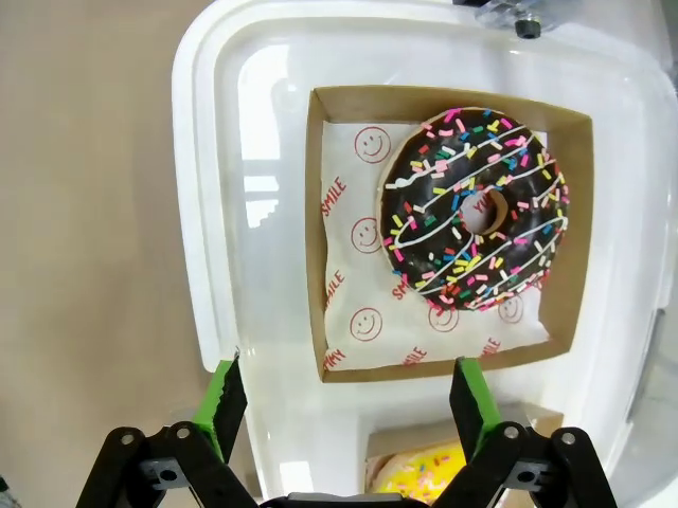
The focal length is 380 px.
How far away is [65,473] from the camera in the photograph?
211mm

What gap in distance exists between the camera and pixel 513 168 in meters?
0.149

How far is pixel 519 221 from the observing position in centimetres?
15.8

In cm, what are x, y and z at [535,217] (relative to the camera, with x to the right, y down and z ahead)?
(8.8, -2.0, 15.5)

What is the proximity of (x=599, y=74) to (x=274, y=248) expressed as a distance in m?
0.215

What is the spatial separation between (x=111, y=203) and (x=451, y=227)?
167 mm

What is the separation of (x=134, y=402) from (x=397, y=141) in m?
0.212

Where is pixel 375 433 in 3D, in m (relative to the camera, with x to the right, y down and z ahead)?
(0.022, 0.102, 0.211)

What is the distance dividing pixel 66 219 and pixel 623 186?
33.4 cm

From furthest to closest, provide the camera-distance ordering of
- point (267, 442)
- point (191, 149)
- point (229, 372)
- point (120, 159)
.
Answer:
point (267, 442)
point (120, 159)
point (191, 149)
point (229, 372)

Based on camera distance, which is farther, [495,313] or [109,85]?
[495,313]

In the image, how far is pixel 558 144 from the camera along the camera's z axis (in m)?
0.172

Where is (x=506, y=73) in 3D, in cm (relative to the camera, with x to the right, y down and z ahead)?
(8.9, -10.0, 17.2)

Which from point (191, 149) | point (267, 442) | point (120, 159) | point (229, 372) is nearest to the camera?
point (229, 372)

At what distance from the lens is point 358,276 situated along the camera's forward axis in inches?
7.36

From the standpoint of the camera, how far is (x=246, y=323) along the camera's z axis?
183 millimetres

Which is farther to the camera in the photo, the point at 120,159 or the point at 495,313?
the point at 495,313

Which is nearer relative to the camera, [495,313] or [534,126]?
[534,126]

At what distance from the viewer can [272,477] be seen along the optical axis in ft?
0.678

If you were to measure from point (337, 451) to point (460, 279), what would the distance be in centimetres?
13.0

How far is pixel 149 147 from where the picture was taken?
0.559ft

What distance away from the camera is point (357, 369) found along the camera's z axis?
0.192m

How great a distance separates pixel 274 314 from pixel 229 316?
0.026m
